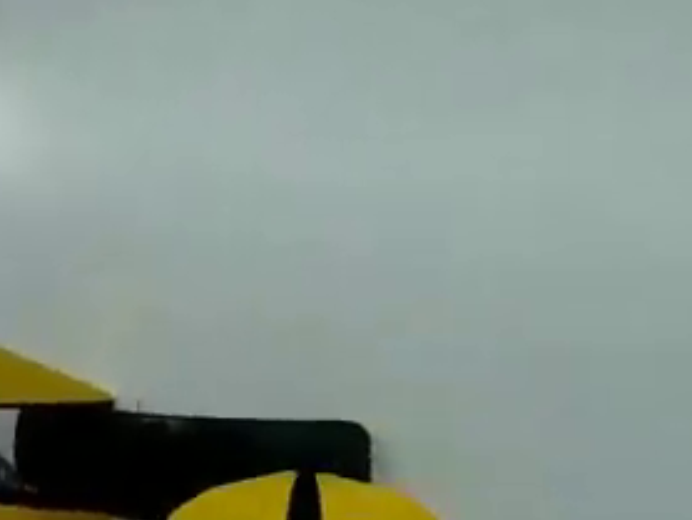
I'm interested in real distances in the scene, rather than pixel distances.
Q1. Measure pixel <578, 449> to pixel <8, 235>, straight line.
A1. 26.8 cm

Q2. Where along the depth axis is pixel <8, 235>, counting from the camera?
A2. 23.3 cm

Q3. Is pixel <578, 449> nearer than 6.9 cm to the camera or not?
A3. No

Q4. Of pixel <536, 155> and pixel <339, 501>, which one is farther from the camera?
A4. Pixel <536, 155>

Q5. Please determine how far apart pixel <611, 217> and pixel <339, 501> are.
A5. 9.5 cm

